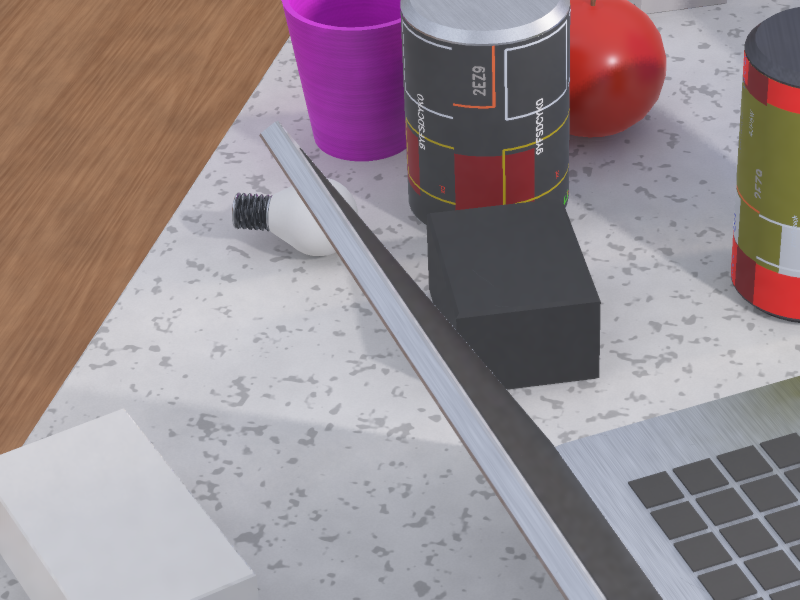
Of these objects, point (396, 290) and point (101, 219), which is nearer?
point (396, 290)

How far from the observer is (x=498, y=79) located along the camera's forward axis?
959mm

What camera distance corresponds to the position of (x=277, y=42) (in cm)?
253.3

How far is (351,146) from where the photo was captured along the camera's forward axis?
1068 millimetres

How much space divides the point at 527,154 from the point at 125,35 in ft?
5.362

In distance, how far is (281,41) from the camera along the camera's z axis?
2.535 meters

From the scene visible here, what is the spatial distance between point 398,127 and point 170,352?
0.180 metres

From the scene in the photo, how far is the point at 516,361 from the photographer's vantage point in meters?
0.919

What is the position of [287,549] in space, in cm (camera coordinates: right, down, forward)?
(-4.3, 9.5, 85.5)

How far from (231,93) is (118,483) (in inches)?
64.74

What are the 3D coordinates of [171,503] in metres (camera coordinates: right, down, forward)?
(-0.084, 0.074, 0.820)

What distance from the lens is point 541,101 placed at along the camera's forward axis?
0.974m

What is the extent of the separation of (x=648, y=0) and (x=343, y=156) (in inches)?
8.11

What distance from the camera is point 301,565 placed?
847mm

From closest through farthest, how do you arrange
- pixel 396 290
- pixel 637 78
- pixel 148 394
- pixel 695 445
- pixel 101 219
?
1. pixel 396 290
2. pixel 695 445
3. pixel 148 394
4. pixel 637 78
5. pixel 101 219

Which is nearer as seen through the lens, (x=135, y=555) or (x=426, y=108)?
(x=135, y=555)

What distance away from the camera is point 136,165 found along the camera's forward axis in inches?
91.95
